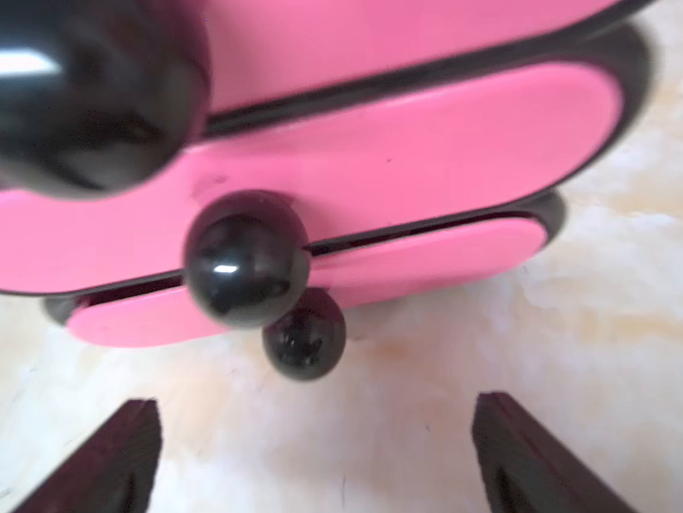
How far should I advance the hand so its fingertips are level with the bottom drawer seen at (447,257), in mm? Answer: 51
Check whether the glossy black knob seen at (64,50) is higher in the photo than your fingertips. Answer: yes
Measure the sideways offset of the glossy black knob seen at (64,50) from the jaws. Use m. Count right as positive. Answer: -0.030
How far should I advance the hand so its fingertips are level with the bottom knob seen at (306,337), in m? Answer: 0.037
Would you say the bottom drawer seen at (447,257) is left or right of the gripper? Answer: right
